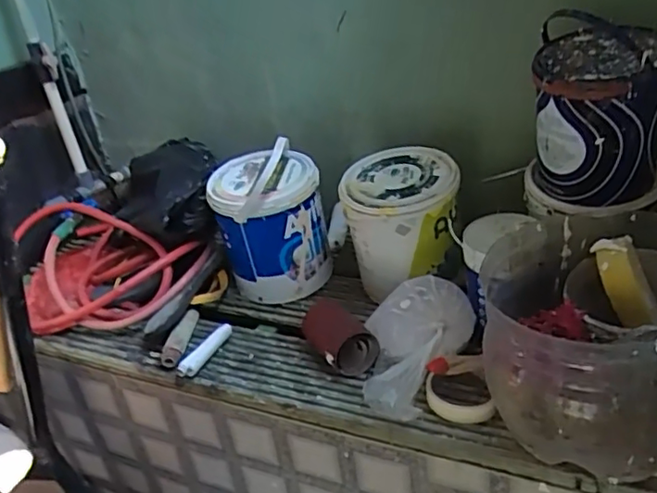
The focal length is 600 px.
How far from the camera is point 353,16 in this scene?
88.9 centimetres

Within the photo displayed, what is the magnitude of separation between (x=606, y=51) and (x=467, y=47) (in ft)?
0.781

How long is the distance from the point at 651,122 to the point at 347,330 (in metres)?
0.475

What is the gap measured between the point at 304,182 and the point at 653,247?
18.35 inches

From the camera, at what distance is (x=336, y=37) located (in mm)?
929

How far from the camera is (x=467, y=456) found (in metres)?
0.682

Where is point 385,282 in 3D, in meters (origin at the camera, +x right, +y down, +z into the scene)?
(0.086, 0.053, 0.895)

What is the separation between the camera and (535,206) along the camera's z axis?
780 millimetres

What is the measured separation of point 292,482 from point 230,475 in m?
0.115

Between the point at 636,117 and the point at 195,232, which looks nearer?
the point at 636,117

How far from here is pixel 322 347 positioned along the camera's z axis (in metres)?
0.853

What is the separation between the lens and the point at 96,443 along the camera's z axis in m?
1.027

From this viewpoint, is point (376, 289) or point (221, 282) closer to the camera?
point (376, 289)

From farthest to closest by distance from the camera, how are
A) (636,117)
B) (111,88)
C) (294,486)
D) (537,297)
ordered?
1. (111,88)
2. (294,486)
3. (537,297)
4. (636,117)

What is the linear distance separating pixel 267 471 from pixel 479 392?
1.076 ft

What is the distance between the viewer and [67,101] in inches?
44.39

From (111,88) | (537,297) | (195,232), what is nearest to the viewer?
(537,297)

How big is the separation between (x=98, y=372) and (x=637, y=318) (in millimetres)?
741

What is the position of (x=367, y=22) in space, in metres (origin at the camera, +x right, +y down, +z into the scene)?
(0.057, -0.328, 0.879)

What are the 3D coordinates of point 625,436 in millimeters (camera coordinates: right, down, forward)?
(273, 175, 548)

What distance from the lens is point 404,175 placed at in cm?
84.3

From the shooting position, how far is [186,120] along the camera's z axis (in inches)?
45.50

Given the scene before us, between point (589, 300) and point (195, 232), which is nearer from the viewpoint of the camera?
point (589, 300)
